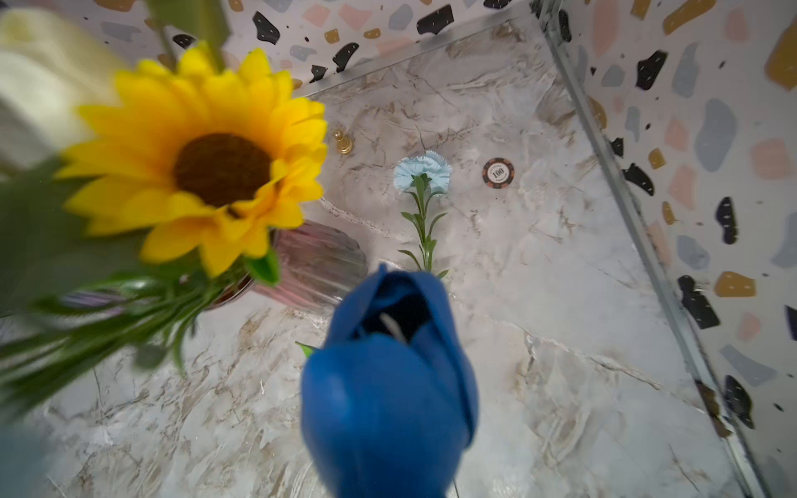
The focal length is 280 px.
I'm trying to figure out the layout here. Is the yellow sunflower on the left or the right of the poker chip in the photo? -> Left
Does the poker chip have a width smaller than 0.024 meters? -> No
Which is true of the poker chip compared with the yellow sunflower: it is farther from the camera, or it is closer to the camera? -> Farther
